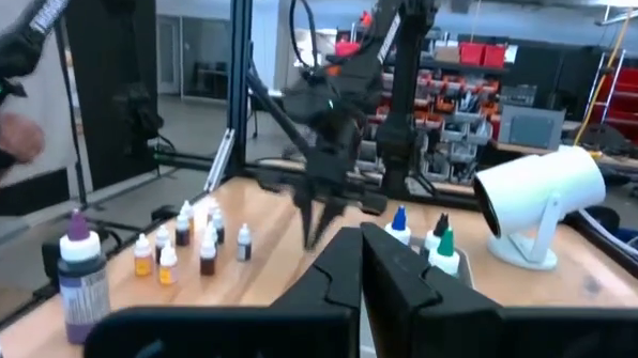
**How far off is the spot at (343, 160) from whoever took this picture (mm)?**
Looks like 434 millimetres.

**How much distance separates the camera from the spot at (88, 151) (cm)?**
About 239.3 centimetres.

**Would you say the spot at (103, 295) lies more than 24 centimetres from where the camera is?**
Yes.

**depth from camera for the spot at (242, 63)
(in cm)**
72.3 centimetres from the camera.

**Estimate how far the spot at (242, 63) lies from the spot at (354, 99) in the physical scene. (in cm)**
roughly 35.6 centimetres

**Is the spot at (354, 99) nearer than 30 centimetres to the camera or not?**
No.

